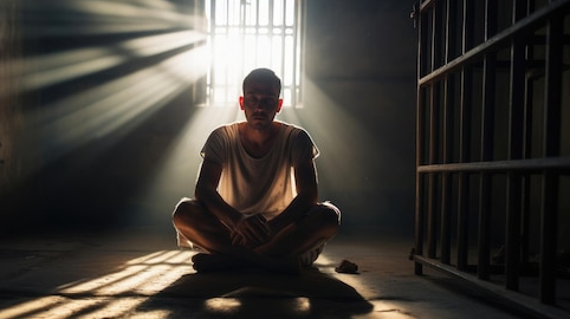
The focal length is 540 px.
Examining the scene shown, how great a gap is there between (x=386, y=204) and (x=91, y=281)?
3679 millimetres

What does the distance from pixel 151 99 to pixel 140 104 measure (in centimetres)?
14

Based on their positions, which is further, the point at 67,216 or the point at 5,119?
the point at 67,216

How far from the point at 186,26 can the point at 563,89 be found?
11.7 ft

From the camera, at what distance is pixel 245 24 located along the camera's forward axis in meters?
5.64

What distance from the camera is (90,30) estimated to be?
5.63 metres

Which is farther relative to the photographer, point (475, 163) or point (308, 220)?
point (308, 220)

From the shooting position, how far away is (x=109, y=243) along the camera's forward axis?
4091 millimetres

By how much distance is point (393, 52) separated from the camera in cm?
562

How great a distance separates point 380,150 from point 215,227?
325cm

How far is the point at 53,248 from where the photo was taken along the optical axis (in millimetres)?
3748

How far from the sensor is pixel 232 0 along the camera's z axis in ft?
18.6

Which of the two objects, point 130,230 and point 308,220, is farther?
point 130,230

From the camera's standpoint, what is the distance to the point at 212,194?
2.72 m

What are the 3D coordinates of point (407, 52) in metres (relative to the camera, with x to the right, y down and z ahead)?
(1.24, -1.08, 5.62)

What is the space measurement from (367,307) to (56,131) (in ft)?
14.6

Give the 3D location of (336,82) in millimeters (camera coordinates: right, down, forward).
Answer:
(527, -796, 5654)

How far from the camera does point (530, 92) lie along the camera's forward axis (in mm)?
2755

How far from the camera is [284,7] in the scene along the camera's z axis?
18.7ft

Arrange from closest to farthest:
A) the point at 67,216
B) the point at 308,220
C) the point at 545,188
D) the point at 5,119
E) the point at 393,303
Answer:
the point at 545,188
the point at 393,303
the point at 308,220
the point at 5,119
the point at 67,216

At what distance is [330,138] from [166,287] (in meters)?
3.54

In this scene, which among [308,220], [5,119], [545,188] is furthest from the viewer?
[5,119]

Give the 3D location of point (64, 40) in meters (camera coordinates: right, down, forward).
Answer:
(-2.30, -1.24, 5.63)
